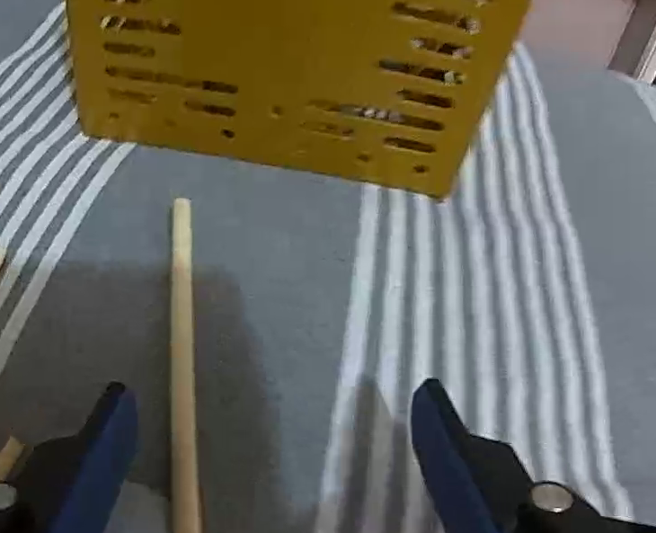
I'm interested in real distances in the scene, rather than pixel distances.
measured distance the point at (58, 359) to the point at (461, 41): 6.2 in
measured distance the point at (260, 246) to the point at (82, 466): 4.5 in
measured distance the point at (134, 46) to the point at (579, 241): 7.5 in
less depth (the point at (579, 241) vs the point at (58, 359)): The point at (58, 359)
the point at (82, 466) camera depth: 3.2 in
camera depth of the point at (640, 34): 38.3 in
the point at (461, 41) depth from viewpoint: 6.5 in
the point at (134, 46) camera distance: 6.9 in
